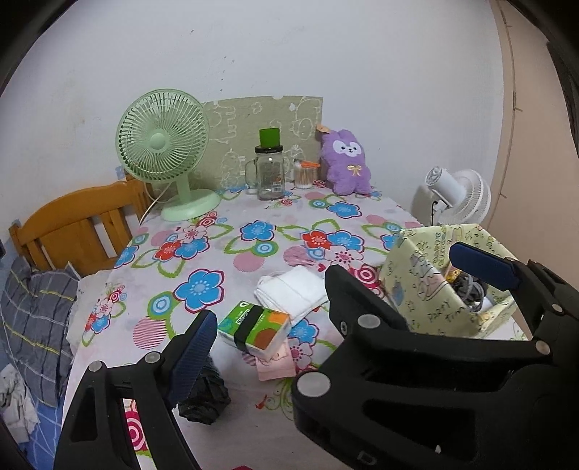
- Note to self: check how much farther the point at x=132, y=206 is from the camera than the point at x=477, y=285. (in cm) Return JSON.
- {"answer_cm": 36.5}
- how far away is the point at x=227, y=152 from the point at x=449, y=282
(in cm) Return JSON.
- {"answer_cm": 64.8}
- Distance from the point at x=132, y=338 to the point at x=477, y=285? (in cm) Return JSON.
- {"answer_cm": 48.6}
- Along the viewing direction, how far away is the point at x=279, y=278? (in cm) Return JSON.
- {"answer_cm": 29.2}
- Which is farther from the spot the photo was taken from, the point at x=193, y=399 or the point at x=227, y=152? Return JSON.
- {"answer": "point at x=227, y=152"}
